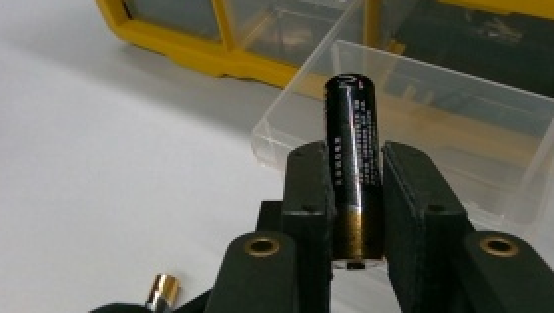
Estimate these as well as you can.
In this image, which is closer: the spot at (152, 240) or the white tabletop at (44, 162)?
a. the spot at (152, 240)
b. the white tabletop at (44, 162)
a
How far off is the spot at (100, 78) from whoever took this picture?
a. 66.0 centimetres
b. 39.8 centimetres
b
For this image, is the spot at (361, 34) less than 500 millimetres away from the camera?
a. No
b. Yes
b
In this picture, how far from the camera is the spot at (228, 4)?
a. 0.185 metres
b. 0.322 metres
b
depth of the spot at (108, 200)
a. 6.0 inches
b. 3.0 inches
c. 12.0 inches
c
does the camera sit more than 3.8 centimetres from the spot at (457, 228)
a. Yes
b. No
a
